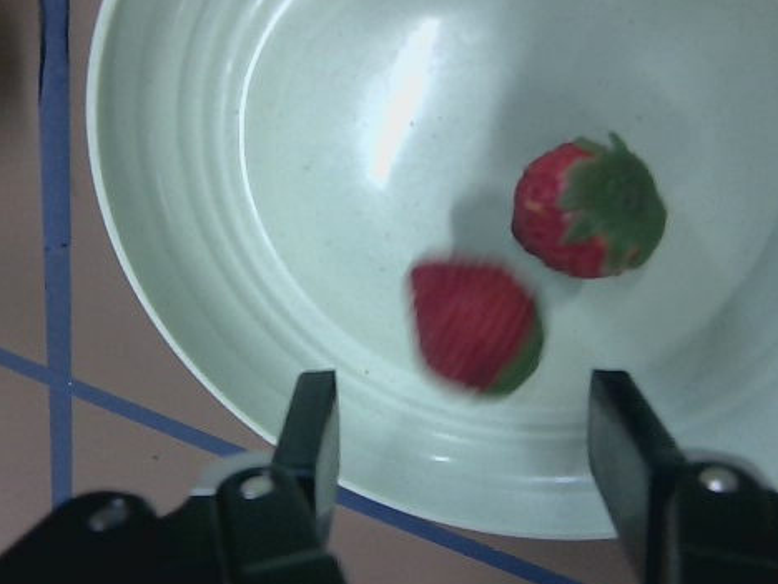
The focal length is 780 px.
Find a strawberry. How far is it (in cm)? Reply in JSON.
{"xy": [589, 210], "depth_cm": 17.0}
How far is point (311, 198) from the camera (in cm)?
20.7
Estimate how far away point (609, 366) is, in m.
0.21
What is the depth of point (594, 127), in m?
0.18
